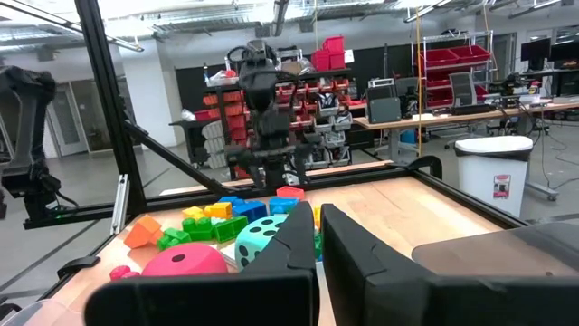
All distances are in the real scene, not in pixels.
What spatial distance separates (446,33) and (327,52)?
12.721ft

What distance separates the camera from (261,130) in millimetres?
519

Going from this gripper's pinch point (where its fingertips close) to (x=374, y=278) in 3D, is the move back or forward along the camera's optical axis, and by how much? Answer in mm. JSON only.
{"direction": "back", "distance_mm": 52}

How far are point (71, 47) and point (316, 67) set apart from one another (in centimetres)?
479.2

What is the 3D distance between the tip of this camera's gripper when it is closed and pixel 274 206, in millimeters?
515

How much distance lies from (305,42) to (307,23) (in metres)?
0.293

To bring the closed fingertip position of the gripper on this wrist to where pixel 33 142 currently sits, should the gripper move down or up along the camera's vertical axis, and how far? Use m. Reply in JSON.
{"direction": "up", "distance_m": 0.070}

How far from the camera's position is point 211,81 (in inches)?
102.19

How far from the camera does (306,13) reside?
4752 millimetres

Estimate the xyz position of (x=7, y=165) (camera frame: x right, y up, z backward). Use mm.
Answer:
(-636, -1, -649)

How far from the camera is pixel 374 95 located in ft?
7.767

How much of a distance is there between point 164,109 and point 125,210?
16.023 feet

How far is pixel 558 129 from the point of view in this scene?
14.250 feet

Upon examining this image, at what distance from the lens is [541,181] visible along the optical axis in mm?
2658

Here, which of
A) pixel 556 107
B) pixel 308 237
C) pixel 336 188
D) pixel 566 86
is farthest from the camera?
pixel 566 86

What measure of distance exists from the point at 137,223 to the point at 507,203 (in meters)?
2.253

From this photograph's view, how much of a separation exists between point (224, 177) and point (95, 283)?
8.540ft

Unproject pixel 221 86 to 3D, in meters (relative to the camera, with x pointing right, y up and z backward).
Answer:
(-0.598, 0.674, -2.511)

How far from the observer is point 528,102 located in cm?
234.1

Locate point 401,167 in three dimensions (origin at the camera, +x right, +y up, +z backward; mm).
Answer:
(299, -9, -789)

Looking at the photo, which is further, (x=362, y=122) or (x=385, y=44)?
(x=385, y=44)

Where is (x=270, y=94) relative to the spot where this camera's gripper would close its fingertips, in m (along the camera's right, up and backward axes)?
(-0.044, 0.139, -0.393)

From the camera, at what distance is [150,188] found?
354.8 cm

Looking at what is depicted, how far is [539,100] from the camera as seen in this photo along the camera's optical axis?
2.396 metres

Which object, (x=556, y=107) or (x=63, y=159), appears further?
(x=63, y=159)

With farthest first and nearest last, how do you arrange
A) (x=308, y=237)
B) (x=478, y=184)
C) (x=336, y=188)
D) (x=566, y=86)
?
1. (x=566, y=86)
2. (x=478, y=184)
3. (x=336, y=188)
4. (x=308, y=237)
